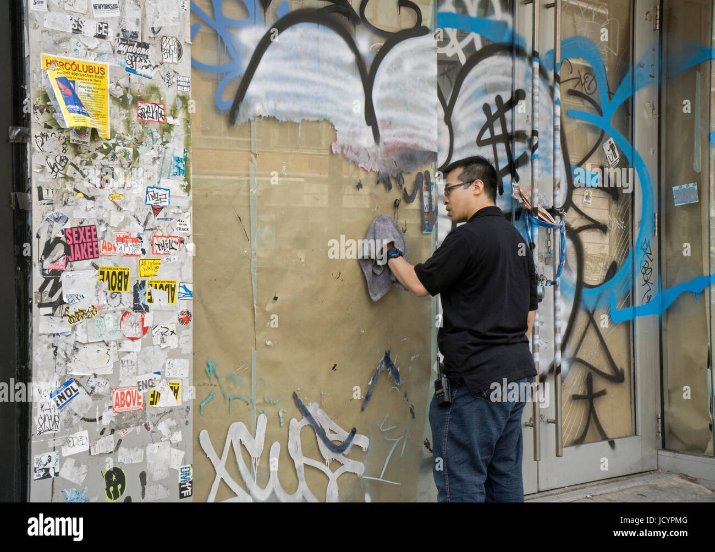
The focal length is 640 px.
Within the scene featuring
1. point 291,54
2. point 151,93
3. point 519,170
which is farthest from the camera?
point 519,170

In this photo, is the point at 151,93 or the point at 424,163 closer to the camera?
the point at 151,93

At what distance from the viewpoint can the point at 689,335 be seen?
4.70 metres

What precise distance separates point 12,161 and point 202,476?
156cm

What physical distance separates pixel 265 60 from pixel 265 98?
180 mm

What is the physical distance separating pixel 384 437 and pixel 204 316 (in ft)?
4.06

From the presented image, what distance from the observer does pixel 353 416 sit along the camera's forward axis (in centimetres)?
337

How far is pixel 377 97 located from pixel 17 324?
6.80 feet

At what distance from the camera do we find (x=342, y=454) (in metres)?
3.34

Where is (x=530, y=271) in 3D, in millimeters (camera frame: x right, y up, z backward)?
(866, 25, -3186)

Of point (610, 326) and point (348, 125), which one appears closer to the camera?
point (348, 125)

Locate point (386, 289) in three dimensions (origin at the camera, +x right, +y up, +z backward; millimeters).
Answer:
(159, -74, -3441)

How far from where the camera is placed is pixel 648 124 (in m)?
4.76

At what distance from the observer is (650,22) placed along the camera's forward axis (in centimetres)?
477

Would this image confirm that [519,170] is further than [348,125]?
Yes

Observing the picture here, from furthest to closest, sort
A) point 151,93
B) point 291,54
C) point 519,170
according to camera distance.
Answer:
point 519,170 → point 291,54 → point 151,93

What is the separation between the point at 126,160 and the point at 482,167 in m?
1.60

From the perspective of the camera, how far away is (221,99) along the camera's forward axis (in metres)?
2.94

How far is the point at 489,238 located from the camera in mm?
2879

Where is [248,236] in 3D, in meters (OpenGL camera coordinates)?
(-0.52, 0.19, -3.04)

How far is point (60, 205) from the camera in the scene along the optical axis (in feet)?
8.00

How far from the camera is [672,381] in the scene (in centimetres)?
477

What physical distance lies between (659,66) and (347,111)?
288cm
